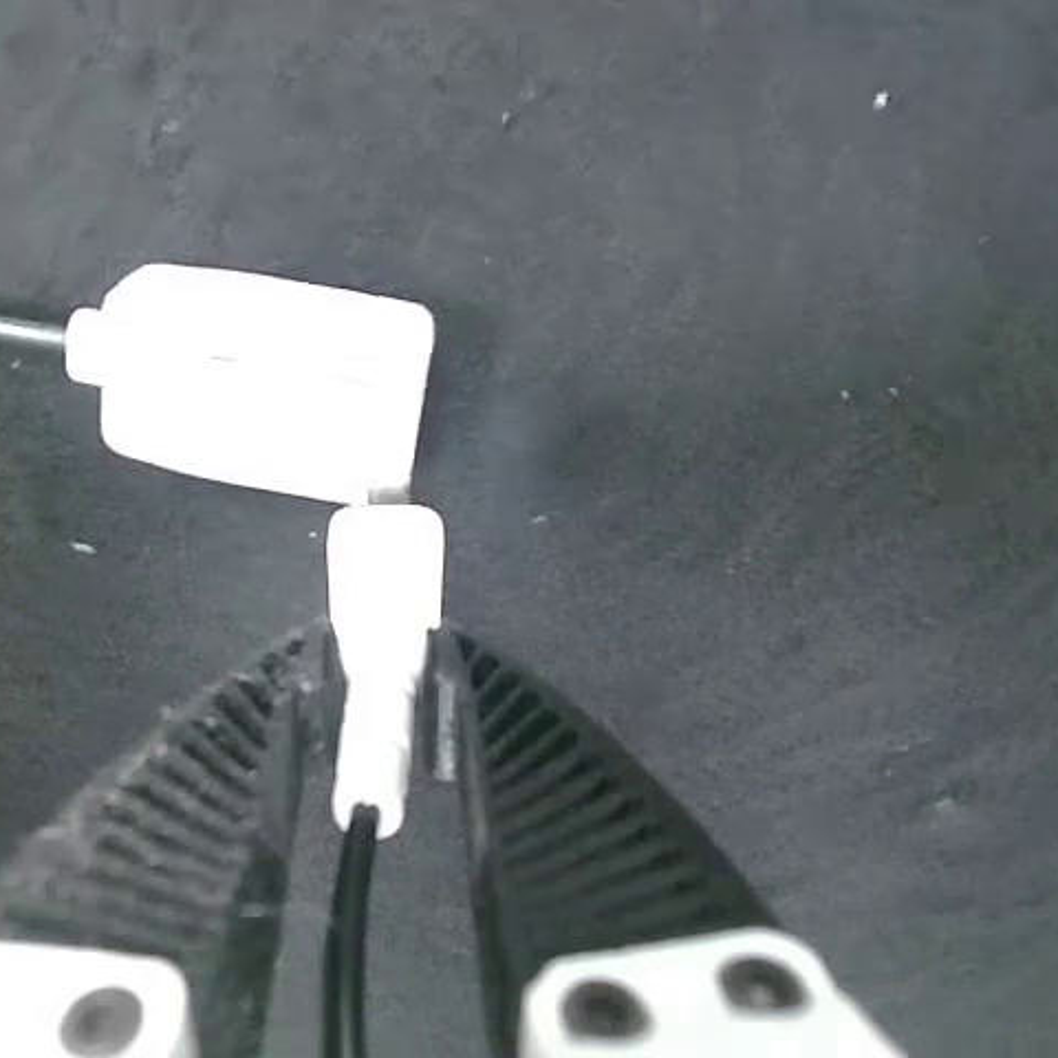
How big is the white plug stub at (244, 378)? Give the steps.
Physical size ≈ 5.8 cm
Opposite edges: (66, 347), (420, 410)
Size in the image = √((420 − 66)² + (410 − 347)²) = 360 px
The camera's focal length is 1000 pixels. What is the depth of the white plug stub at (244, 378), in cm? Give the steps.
Depth = focal length × physical size / size in the image = 1000 × 5.8 / 360 = 16.1 cm
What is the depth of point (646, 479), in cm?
17.7
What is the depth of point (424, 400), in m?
0.171
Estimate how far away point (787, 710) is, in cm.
20.0
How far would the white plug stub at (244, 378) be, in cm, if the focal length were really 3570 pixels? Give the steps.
Depth = focal length × physical size / size in the image = 3570 × 5.8 / 360 = 57.5 cm
